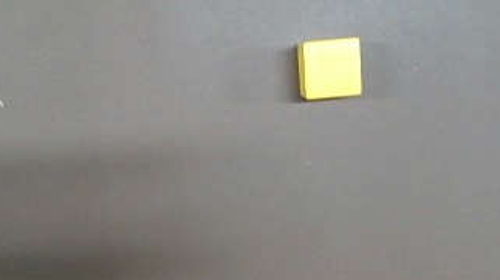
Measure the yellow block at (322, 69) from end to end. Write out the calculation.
Physical size ≈ 5.2 cm
Edge pixels: (300, 71), (360, 66)
Apparent size = √((360 - 300)² + (71 - 66)²) = 60 px
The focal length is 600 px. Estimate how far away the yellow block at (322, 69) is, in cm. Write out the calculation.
Distance = focal length × physical size / apparent size = 600 × 5.2 / 60 = 52.0 cm
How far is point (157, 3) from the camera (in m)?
0.558
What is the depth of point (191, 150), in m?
0.593
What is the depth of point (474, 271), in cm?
62.6
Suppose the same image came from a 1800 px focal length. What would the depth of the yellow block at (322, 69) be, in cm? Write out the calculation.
Distance = focal length × physical size / apparent size = 1800 × 5.2 / 60 = 156.0 cm
